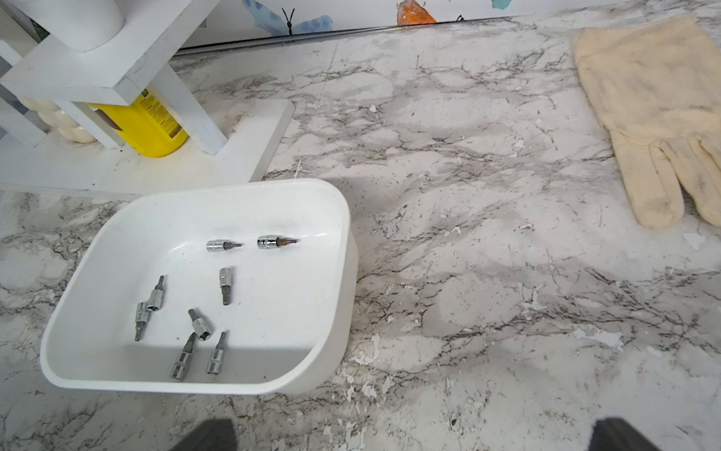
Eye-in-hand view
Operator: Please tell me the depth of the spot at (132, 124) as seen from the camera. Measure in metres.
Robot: 0.438 m
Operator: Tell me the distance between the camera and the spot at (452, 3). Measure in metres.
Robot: 0.508 m
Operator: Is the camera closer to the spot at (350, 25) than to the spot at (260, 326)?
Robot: nope
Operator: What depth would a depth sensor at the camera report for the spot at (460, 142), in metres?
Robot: 0.390 m
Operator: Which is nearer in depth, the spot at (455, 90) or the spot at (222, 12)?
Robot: the spot at (455, 90)
